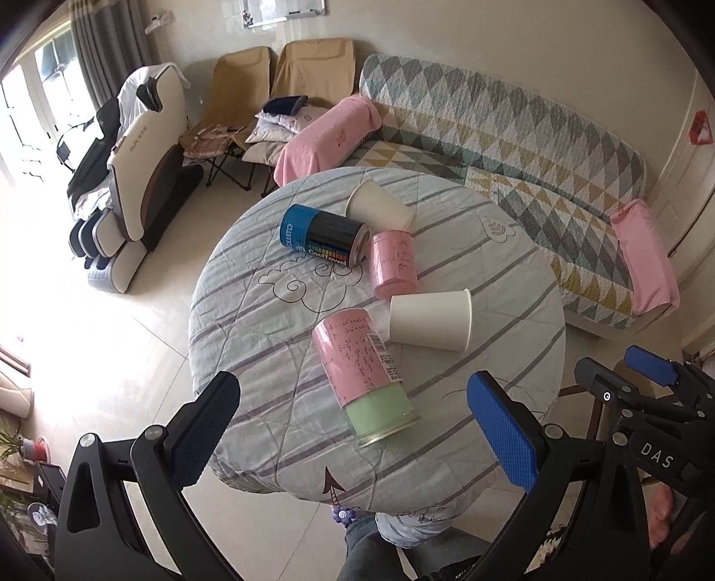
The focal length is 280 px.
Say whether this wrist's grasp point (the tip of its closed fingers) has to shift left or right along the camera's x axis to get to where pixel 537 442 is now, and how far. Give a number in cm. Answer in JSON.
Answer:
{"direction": "right", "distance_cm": 5.4}

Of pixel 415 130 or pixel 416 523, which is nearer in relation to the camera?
pixel 416 523

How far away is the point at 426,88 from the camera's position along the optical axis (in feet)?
3.193

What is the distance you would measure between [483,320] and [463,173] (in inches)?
39.53

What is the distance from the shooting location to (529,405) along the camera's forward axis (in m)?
0.264

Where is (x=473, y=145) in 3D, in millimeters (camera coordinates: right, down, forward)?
(573, -695, 1061)

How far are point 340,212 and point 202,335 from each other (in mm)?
283

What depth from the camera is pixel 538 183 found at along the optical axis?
3.359 feet

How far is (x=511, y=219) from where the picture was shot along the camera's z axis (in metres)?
0.435

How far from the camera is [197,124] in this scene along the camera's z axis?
1613 millimetres

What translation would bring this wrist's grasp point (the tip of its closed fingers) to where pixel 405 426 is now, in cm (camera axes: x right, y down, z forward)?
(4.7, 7.9, 8.5)

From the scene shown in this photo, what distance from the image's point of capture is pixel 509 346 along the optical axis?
30.6 cm

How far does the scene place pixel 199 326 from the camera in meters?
0.338

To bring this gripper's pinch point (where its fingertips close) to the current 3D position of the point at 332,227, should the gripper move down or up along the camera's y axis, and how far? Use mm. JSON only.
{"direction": "up", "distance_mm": 119}

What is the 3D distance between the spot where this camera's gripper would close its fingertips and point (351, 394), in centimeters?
11.9

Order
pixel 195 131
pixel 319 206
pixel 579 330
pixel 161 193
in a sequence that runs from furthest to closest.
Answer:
pixel 195 131 > pixel 161 193 > pixel 579 330 > pixel 319 206

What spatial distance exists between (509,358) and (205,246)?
153.8cm

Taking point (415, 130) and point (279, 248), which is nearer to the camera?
point (279, 248)

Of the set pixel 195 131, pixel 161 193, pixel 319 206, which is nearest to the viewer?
pixel 319 206

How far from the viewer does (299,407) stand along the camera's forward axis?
281mm

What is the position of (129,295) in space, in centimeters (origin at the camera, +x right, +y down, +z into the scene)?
(-130.2, 0.8, 122.9)

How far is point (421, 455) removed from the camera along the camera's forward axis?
0.810ft

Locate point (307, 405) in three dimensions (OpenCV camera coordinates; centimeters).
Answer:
(-4.8, 12.1, 28.1)

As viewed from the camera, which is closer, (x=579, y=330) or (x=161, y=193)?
(x=579, y=330)

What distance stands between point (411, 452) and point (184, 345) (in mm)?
1169

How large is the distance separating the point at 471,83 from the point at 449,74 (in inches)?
4.18

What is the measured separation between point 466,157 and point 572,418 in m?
1.296
